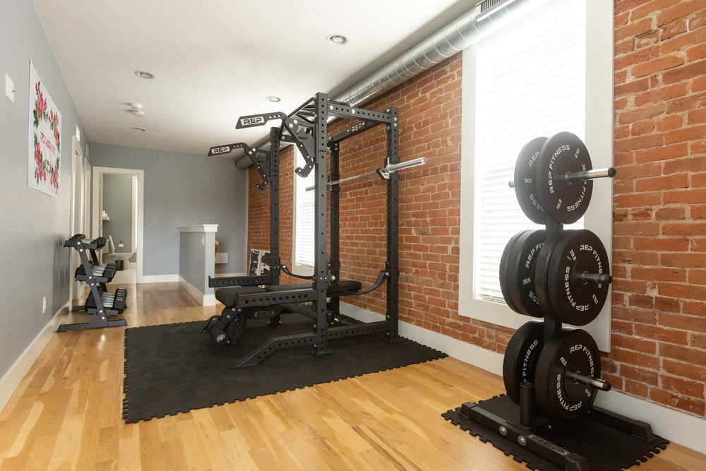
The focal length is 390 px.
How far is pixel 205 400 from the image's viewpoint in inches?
91.4

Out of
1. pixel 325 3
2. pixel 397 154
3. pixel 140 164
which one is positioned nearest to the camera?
pixel 325 3

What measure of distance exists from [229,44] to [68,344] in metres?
3.03

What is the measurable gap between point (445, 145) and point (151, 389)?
284 cm

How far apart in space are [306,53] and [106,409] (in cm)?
317

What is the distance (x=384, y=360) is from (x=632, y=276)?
1780 millimetres

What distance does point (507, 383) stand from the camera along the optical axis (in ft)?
6.44

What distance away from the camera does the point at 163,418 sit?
2.10 meters

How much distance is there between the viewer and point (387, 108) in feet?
13.8

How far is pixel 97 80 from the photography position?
4367 mm

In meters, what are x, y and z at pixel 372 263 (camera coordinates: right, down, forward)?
(0.21, 0.31, 4.33)

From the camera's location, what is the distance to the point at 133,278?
8.73m

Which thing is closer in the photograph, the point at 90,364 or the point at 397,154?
the point at 90,364

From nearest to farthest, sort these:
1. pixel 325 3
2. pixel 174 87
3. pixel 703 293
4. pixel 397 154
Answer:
pixel 703 293 < pixel 325 3 < pixel 397 154 < pixel 174 87

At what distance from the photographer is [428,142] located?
3541mm

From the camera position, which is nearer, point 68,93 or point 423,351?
point 423,351

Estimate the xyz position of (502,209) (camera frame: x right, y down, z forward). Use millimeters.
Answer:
(1094, -191, 2873)

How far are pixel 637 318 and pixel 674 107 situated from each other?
3.54 ft

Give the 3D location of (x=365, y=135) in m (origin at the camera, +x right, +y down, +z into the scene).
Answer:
(0.14, -1.15, 4.52)

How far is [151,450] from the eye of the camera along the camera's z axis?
178 centimetres

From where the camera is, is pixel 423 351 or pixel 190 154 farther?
pixel 190 154

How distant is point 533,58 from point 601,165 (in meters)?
0.97

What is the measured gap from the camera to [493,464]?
1.72 metres
